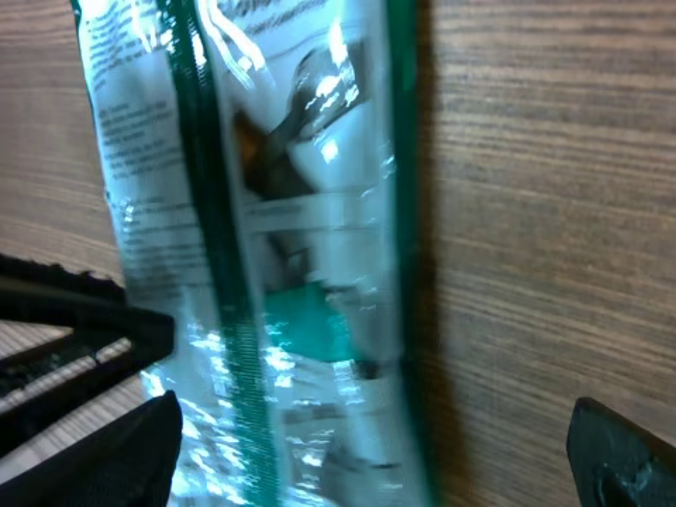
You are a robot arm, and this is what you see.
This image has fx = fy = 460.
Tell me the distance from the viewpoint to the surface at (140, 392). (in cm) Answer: The surface at (140, 392) sits about 21.3 centimeters away.
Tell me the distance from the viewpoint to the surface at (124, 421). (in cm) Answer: The surface at (124, 421) sits about 8.1 centimeters away.
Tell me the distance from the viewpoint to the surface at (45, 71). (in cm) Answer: The surface at (45, 71) sits about 21.4 centimeters away.
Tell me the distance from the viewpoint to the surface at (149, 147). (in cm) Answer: The surface at (149, 147) sits about 16.2 centimeters away.
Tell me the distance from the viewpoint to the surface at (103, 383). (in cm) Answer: The surface at (103, 383) sits about 15.1 centimeters away.
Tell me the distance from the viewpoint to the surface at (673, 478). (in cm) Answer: The surface at (673, 478) sits about 5.8 centimeters away.
